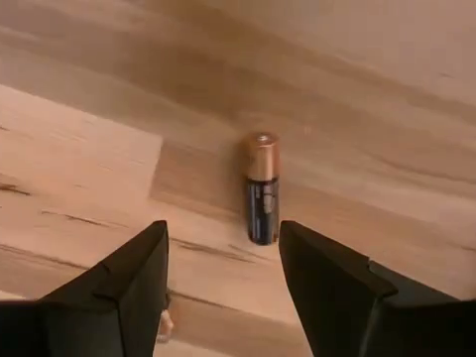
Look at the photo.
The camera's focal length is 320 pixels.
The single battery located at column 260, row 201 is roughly 0.5 in across.
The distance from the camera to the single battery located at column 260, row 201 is 5.4 in.
